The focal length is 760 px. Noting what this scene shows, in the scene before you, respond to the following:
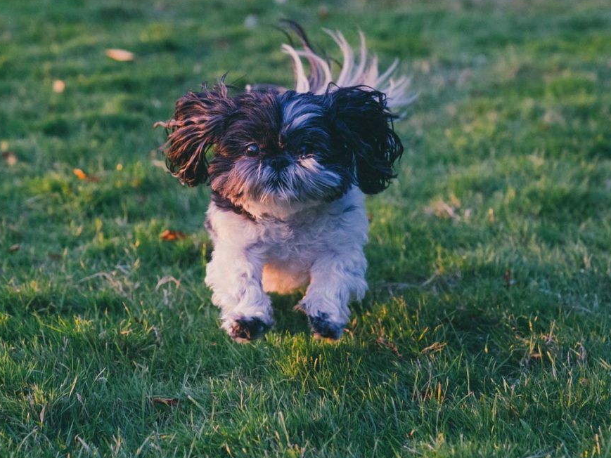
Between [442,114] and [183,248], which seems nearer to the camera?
[183,248]

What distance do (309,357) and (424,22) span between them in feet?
25.4

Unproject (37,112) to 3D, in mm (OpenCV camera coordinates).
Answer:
(-2515, -1099, 7096)

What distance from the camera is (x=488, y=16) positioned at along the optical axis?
34.9 feet

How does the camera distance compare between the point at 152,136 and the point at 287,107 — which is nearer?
the point at 287,107

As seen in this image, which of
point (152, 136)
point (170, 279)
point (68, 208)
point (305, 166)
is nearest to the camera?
point (305, 166)

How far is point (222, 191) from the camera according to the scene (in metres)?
3.55

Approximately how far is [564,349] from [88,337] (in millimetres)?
2234

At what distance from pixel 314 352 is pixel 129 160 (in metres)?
3.21

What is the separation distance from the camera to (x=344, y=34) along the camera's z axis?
952cm

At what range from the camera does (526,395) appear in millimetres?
3148

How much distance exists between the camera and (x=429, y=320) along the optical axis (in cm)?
388

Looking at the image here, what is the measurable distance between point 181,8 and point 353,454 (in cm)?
901

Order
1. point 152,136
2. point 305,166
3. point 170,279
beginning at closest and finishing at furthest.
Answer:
point 305,166, point 170,279, point 152,136

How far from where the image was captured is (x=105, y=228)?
5.07 m

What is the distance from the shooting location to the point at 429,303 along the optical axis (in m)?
3.99

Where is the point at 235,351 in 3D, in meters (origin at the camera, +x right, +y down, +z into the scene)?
(-0.33, 0.58, 3.58)

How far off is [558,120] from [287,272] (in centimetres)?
385

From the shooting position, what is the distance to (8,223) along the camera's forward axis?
509 centimetres

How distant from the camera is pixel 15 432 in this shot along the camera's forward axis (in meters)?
2.96

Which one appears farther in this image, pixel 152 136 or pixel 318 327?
pixel 152 136

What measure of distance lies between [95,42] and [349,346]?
660 cm

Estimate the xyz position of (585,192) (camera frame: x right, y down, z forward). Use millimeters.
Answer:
(1967, -260, 5371)
